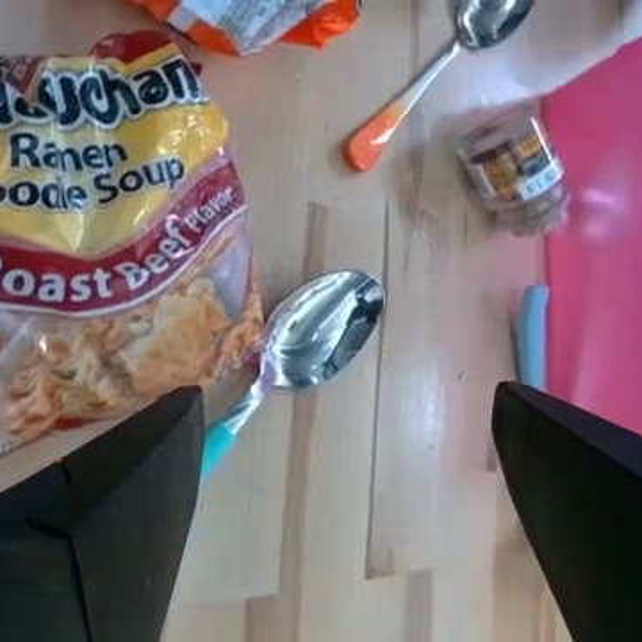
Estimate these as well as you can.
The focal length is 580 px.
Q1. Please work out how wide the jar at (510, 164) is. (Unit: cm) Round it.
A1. 4

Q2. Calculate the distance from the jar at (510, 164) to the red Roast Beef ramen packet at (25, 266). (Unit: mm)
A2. 224

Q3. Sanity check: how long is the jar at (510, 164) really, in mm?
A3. 59

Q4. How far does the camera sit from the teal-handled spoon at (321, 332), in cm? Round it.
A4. 22

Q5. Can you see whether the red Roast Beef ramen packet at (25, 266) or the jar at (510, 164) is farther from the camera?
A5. jar

